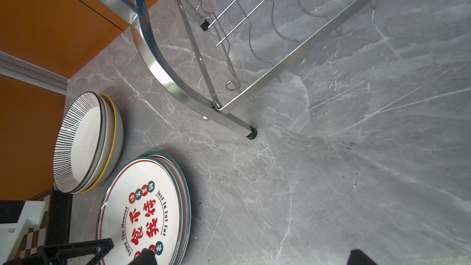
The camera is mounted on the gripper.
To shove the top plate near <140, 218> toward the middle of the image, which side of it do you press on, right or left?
left
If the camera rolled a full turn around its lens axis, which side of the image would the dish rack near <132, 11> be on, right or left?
left
